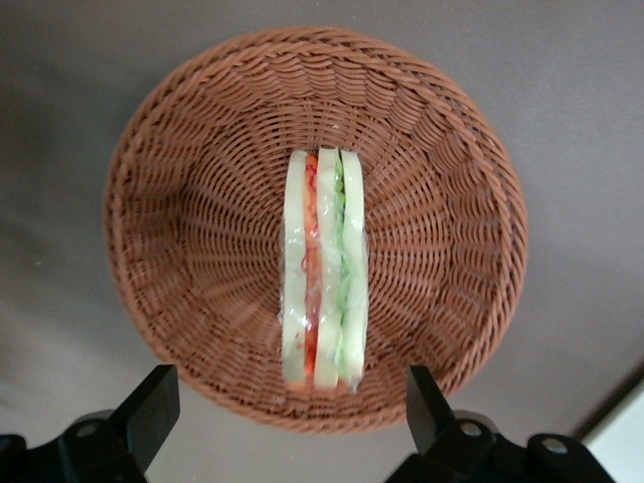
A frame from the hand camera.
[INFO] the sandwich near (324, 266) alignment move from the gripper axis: 0.5 inches to the right, then 1.2 inches up
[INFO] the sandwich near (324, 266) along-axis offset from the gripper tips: 2.7 inches
